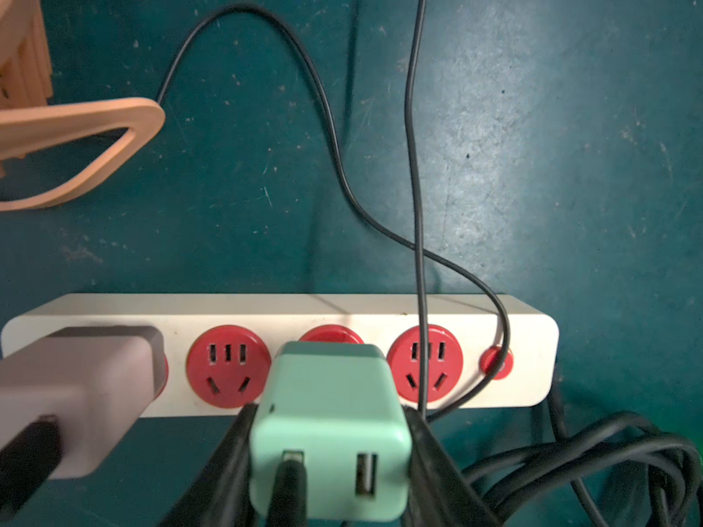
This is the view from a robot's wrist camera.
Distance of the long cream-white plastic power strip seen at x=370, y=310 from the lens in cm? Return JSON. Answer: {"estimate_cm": 13.9}
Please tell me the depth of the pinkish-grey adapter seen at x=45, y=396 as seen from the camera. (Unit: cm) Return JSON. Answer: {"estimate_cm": 7.3}
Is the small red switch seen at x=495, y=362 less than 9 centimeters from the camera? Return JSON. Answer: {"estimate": false}
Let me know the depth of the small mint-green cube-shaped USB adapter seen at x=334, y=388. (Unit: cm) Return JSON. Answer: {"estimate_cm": 8.7}
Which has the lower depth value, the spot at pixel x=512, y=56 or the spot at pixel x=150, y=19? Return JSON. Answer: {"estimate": "spot at pixel x=150, y=19"}
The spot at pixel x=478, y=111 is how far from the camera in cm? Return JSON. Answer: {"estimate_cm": 15.4}
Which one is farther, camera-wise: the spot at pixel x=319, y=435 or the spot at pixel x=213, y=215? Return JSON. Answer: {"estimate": "spot at pixel x=213, y=215"}
